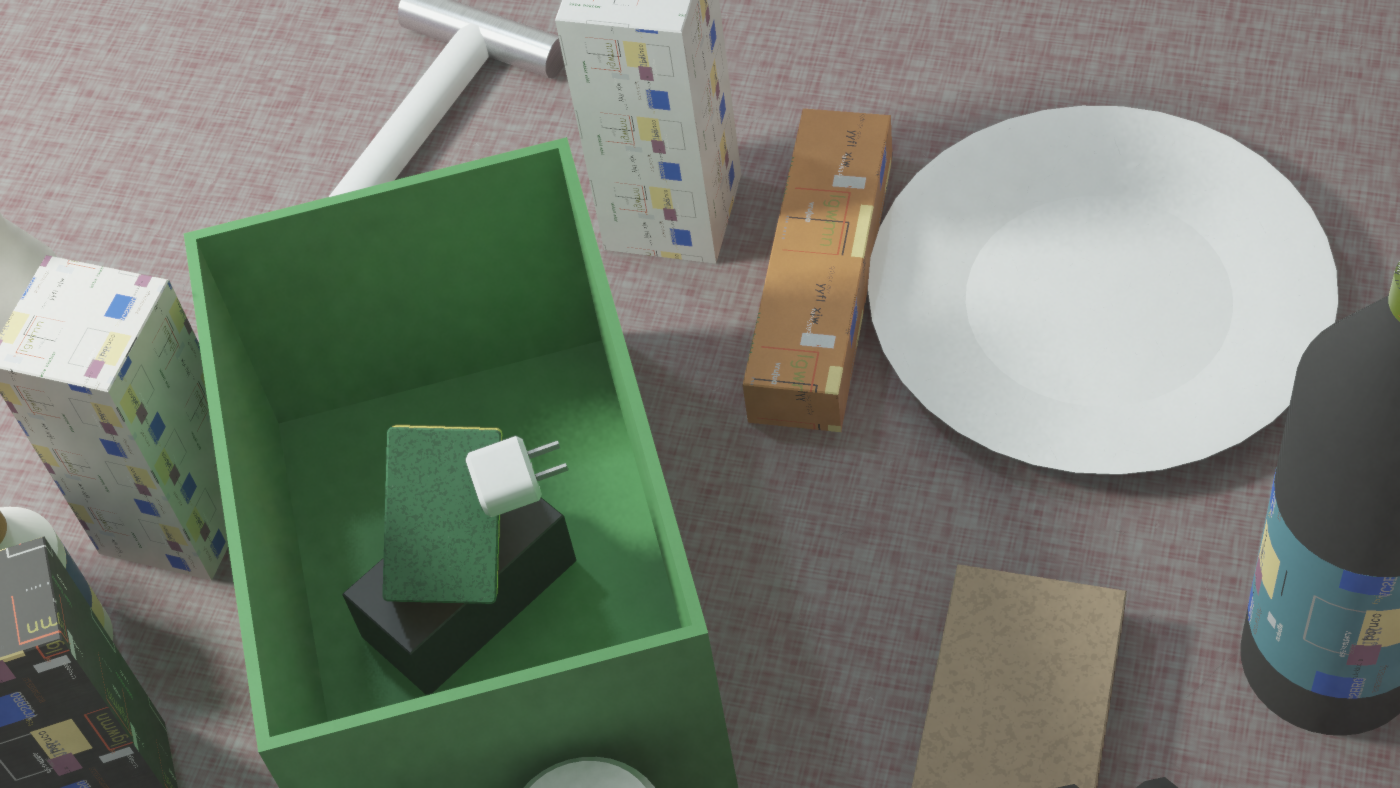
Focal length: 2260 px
The point at (1219, 404) appears at a camera distance of 120.9 centimetres.
Between the box seen at (819, 271) and the sponge seen at (437, 518), the distance is 27.4 centimetres.
The segment joining the point at (24, 518) and the point at (1219, 404) has a length of 62.5 centimetres.
The depth at the sponge seen at (437, 518) is 111.4 centimetres.
From the viewpoint of this photo, the box seen at (819, 271) is 125.5 centimetres away.
